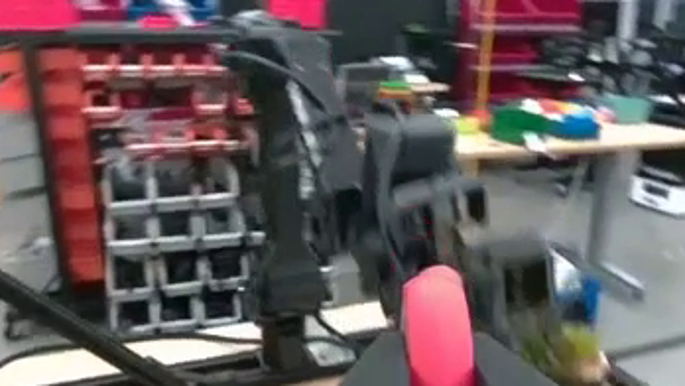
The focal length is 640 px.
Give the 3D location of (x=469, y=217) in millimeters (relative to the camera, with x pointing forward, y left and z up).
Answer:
(384, -77, -15)

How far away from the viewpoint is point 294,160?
0.672 metres

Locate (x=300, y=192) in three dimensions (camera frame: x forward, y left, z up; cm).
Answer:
(68.3, 4.4, 0.0)

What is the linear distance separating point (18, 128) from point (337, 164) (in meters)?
2.304

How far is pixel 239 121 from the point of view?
7.245 ft

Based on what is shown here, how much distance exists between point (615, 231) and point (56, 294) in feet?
10.205

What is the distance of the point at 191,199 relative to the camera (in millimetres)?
2229

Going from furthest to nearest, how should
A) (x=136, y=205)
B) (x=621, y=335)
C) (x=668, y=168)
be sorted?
(x=668, y=168) → (x=621, y=335) → (x=136, y=205)

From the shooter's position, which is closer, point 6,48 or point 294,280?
point 294,280

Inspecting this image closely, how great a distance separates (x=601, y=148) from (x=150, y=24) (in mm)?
1851

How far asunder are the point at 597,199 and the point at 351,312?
8.436 ft

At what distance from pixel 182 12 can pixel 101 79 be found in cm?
35.5

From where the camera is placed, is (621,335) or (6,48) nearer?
(6,48)

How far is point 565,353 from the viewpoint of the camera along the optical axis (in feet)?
2.188

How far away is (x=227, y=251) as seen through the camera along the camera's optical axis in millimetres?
2317

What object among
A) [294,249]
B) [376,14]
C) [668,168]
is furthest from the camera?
[376,14]

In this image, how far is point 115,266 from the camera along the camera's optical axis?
90.23 inches

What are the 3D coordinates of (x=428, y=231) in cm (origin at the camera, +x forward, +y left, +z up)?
(37.5, -5.1, -2.3)

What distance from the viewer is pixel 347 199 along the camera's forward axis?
1.609 feet

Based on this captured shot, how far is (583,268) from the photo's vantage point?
3189 mm

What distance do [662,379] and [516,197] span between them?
2.127 meters

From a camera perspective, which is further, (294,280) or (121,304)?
(121,304)

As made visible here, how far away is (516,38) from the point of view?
4.899 m
